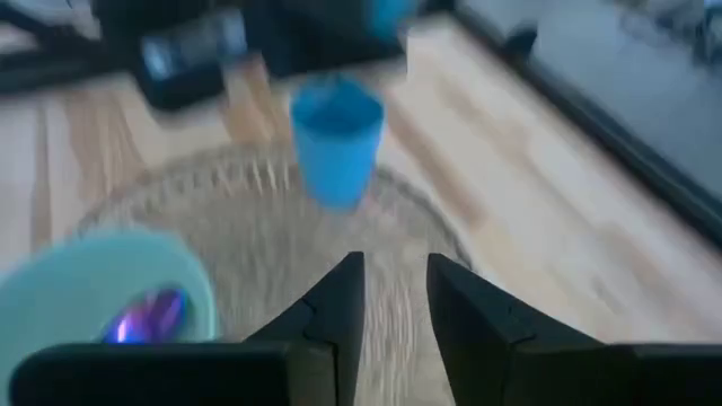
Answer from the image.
[request] Check the wrist cam and decide if the hand goes up or down to aim at the pale green bowl near <71, 289>. Return JSON.
[reply] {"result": "down"}
[request] Check the wrist cam and decide if the hand goes up or down to aim at the iridescent spoon near <149, 321>. Return JSON.
[reply] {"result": "down"}
[request] If the gripper moves 0.09m in the direction it points, is it still short of the pale green bowl near <71, 289>, or not? Return JSON.
[reply] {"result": true}
[request] In which lateral direction, left or right, does the pale green bowl near <71, 289> sit relative to the gripper? Return JSON.
[reply] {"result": "left"}
[request] Is the iridescent spoon near <149, 321> left or right of the gripper, and by how much, in metres? Return JSON. Count right as positive.
[reply] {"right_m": -0.155}
